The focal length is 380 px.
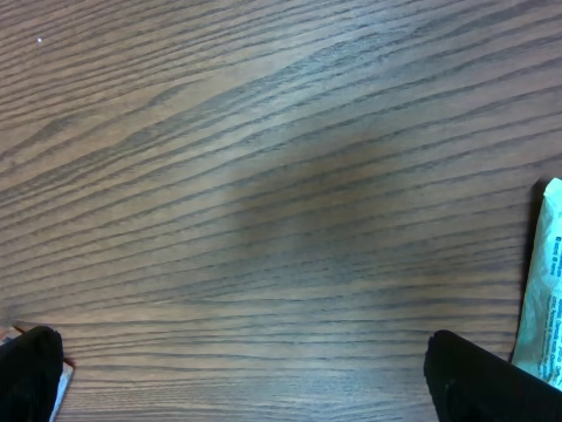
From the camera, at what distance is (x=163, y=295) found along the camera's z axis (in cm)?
22.2

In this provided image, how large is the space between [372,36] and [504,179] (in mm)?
91

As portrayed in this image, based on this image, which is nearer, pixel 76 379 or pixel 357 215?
pixel 357 215

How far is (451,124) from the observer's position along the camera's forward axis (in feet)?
0.605

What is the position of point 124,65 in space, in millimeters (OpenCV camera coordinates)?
(-85, -79, 197)

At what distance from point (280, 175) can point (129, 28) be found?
0.366ft

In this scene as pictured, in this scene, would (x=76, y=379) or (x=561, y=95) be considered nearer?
(x=561, y=95)

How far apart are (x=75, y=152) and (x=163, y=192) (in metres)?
0.059

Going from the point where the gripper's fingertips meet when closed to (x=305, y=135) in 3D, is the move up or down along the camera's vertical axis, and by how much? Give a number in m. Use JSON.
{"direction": "up", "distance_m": 0.072}

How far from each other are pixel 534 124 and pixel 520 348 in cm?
10.5

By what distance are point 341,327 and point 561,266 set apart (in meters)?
0.103

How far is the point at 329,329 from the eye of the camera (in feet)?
0.698

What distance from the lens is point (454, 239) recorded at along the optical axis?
195 mm

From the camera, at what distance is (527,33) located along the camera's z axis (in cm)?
17.3

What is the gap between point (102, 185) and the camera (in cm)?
21.3

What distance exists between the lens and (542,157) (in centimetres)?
18.3

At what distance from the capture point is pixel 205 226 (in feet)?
0.688

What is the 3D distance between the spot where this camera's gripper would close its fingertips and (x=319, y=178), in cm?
11.8

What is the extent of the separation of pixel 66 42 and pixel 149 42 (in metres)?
0.050

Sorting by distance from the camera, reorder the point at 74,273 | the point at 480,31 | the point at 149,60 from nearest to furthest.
the point at 480,31 < the point at 149,60 < the point at 74,273

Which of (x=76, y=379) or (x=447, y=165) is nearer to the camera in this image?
(x=447, y=165)

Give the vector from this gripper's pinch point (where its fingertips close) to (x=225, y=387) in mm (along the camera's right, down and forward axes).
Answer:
(-25, 73, 135)

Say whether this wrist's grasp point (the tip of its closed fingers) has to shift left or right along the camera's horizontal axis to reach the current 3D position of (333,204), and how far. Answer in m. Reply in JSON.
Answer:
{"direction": "right", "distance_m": 0.035}

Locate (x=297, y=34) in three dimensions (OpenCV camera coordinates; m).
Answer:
(0.008, -0.085, 0.184)

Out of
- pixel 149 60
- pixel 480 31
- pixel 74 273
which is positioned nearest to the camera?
pixel 480 31

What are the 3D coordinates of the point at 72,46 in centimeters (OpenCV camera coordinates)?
(-11.6, -9.1, 19.9)

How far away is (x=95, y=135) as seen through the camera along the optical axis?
20.7cm
